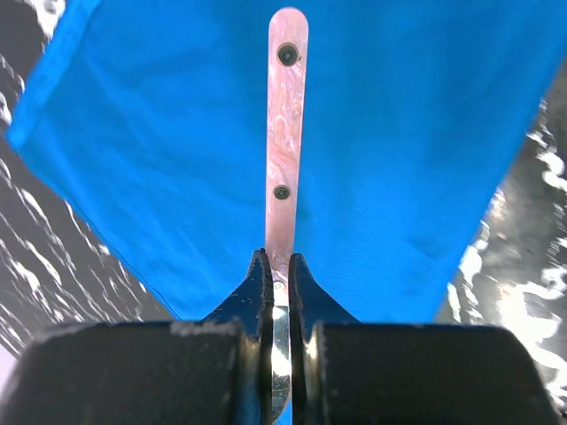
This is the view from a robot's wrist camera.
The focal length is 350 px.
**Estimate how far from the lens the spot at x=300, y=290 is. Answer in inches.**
It's roughly 3.9 in from the lens.

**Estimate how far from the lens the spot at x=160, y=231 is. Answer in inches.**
It's roughly 10.4 in from the lens.

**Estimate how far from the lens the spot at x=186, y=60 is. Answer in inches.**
It's roughly 7.2 in from the lens.

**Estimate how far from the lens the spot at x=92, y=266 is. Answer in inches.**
It's roughly 13.0 in from the lens.

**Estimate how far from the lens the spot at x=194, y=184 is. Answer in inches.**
It's roughly 9.0 in from the lens.

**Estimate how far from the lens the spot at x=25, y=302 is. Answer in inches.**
It's roughly 17.0 in from the lens.

